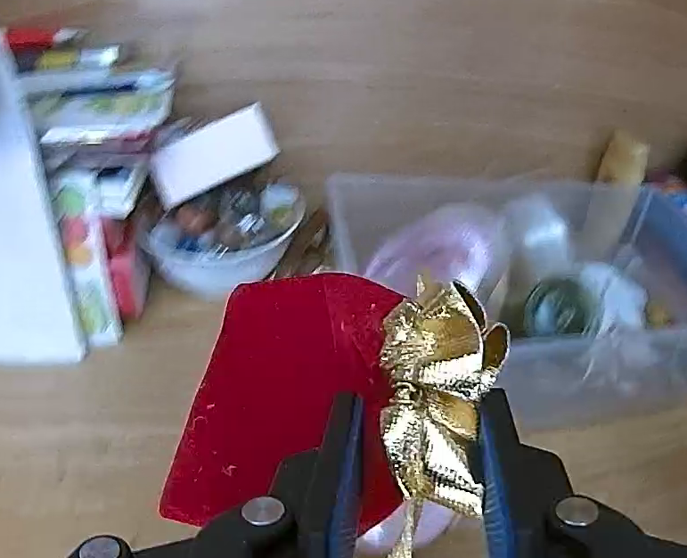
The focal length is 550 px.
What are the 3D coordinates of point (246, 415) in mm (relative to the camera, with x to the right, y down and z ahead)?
(-25, 34, 135)

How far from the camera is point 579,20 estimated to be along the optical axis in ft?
1.167

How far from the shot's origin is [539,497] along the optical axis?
79mm

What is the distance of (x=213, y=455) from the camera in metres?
0.129

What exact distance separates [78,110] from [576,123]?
0.369 m

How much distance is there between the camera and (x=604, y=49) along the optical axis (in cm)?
37.3

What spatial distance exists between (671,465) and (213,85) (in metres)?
0.374

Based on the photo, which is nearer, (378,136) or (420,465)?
(420,465)

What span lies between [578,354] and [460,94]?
227 mm

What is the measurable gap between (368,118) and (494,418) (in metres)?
0.313

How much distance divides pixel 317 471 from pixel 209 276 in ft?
0.791

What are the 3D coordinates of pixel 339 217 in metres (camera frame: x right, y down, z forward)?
(-0.003, -0.035, 0.307)

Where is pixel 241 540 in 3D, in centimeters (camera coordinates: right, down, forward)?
(-1.6, 3.7, 7.2)

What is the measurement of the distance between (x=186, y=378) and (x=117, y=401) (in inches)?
1.69

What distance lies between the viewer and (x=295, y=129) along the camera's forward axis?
14.86 inches

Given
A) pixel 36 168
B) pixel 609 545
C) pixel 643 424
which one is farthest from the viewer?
pixel 643 424

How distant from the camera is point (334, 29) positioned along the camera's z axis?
0.340 m

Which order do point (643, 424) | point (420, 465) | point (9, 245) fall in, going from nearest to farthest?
point (420, 465), point (9, 245), point (643, 424)

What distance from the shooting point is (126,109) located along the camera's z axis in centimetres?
25.7

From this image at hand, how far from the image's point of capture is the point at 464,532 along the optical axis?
0.233 metres

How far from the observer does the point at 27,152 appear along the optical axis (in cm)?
22.1

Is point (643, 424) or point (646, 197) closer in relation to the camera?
point (643, 424)

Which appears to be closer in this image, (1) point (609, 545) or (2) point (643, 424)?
(1) point (609, 545)
